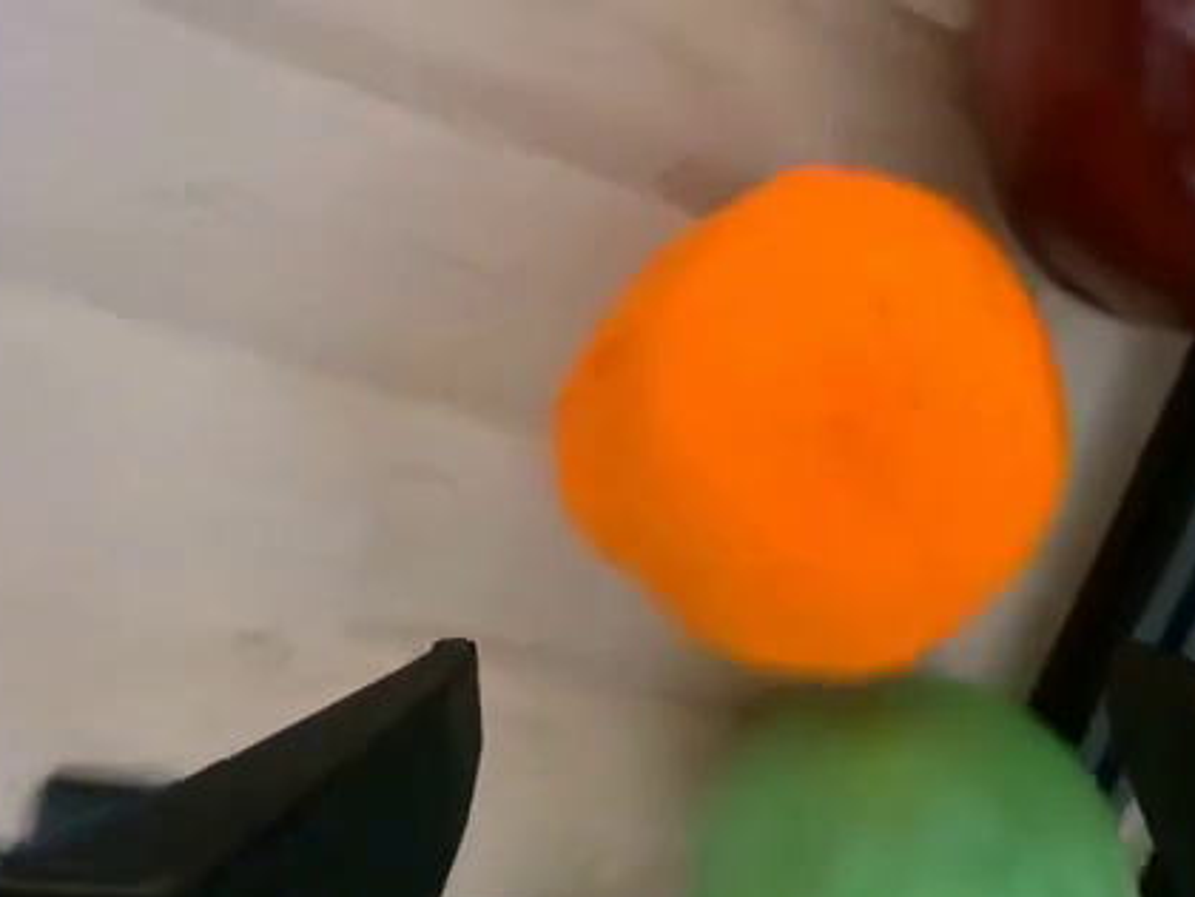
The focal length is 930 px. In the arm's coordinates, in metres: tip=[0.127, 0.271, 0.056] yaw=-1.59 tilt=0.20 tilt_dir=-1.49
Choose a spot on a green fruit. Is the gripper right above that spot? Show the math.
Green fruit: pixel (917, 850)
Spot straight below the gripper: (774, 611)
Gap right in the image ~ 0.023 m
Gap up in the image ~ -0.041 m
Image right, in the arm's axes = (cos(yaw), sin(yaw)) = (cos(-1.59), sin(-1.59)) = (-0.019, -1.000)
Image up, in the arm's axes = (-sin(yaw), cos(yaw)) = (1.000, -0.019)
Move = gap right * image right + gap up * image up = 0.023 * (-0.019, -1.000) + (-0.041) * (1.000, -0.019) = (-0.041, -0.022) m
Goal = tip + move = (0.127, 0.271) + (-0.041, -0.022) = (0.086, 0.249) m
Distance to move = sqrt((-0.041)**2 + (-0.022)**2) = 0.047 m
Lined up (within 0.02 m)? 0.047 >= 0.02, so no
